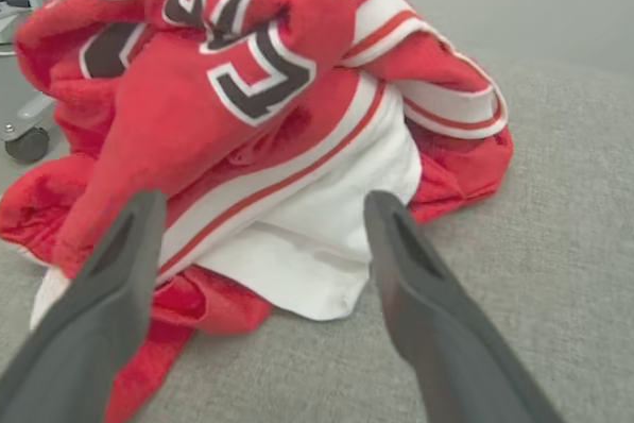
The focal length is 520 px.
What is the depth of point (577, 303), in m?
0.186
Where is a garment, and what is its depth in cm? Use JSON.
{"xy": [254, 80], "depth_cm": 11.6}
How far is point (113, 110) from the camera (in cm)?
18.1
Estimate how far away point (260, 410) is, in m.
0.165
